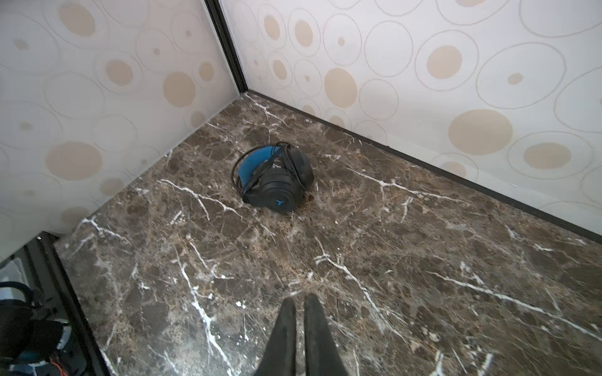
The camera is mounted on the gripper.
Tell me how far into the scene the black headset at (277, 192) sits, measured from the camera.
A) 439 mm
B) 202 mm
A) 439 mm

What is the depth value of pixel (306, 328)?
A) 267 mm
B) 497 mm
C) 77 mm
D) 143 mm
C) 77 mm

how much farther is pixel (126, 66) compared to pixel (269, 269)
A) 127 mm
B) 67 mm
A) 127 mm

